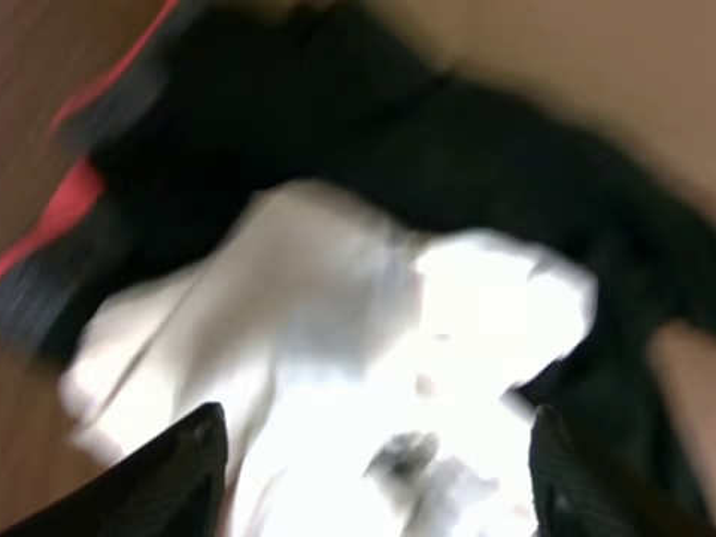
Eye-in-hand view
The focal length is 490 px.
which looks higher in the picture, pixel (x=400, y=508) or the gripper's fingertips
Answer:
the gripper's fingertips
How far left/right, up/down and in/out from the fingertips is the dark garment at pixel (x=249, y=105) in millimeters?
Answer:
84 left, 37 up, 252 forward
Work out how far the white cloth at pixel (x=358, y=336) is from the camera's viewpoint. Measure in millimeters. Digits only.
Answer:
263
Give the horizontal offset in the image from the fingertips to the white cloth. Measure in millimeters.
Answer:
12 left
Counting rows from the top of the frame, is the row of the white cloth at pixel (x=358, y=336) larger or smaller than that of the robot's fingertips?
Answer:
smaller
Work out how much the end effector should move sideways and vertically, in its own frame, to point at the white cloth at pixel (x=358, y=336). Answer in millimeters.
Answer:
12 left, 72 down
